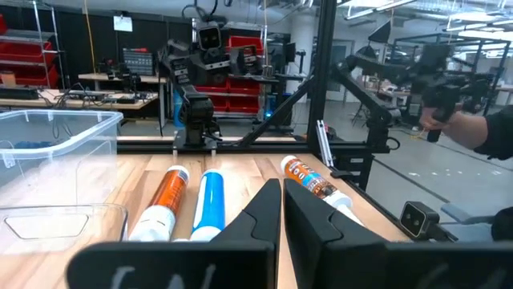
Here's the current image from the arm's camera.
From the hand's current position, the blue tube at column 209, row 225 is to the left.
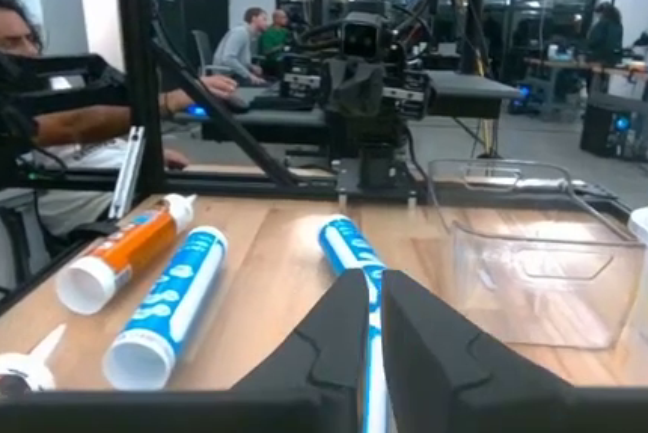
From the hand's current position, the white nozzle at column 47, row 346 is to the left.
